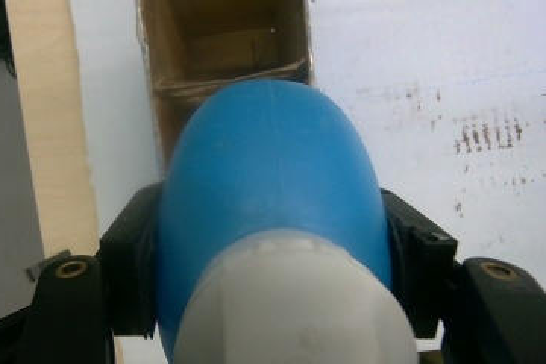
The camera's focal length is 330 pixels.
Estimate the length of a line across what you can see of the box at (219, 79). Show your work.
Actual size ~ 10.6 cm
Edge pixels: (147, 86), (312, 72)
Size in the image = sqrt((312 - 147)**2 + (86 - 72)**2) = 166 px
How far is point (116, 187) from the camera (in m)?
0.40
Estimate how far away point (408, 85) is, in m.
0.36
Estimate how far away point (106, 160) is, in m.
0.40
